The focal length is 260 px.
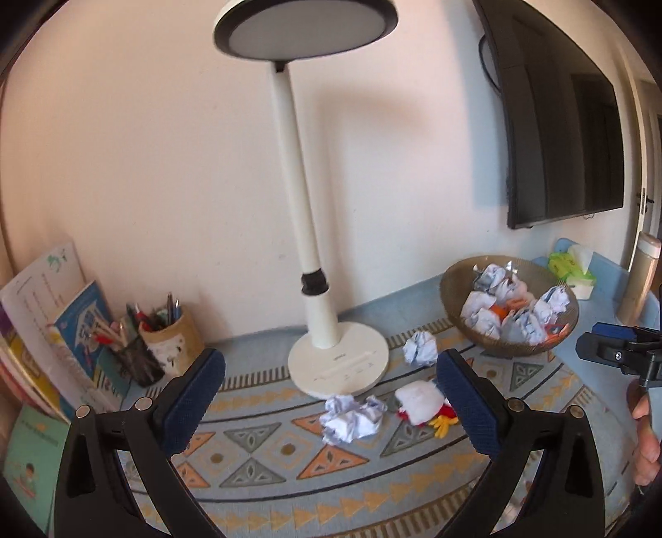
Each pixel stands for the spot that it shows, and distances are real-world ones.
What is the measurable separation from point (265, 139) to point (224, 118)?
2.85 inches

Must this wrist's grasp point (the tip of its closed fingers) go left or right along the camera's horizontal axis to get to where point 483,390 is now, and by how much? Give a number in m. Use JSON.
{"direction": "right", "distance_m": 0.054}

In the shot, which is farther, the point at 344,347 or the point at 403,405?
the point at 344,347

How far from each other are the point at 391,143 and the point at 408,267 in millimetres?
227

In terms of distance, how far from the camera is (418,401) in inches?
10.25

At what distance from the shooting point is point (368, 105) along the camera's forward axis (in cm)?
32.5

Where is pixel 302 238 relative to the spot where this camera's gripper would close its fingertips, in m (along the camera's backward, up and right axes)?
(-0.191, 0.083, -0.032)

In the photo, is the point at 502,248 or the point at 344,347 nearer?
the point at 344,347

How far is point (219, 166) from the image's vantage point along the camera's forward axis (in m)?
0.32

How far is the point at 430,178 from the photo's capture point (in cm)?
39.5

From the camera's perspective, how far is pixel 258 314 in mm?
439

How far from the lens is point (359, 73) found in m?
0.30

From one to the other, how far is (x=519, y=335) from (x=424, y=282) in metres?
0.25

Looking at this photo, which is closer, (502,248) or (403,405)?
(403,405)

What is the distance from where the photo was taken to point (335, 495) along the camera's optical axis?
198mm

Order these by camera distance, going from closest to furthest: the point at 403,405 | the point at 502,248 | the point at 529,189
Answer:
the point at 403,405
the point at 529,189
the point at 502,248

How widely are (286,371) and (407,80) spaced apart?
51.7 cm

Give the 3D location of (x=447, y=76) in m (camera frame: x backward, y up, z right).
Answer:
(-0.312, 0.357, 0.213)

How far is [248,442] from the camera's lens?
0.886 ft

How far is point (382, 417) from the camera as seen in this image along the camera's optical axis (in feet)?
0.93

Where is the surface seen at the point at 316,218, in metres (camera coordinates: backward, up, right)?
(-0.389, 0.089, -0.018)

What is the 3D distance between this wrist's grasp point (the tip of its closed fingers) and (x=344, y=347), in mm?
271

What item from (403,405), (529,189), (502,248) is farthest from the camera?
(502,248)

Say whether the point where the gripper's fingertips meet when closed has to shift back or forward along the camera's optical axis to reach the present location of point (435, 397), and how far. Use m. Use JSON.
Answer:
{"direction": "forward", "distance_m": 0.127}

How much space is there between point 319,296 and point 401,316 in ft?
0.61

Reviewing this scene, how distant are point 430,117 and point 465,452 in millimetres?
493

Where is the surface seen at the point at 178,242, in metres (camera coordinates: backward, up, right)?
(-0.355, 0.054, -0.239)
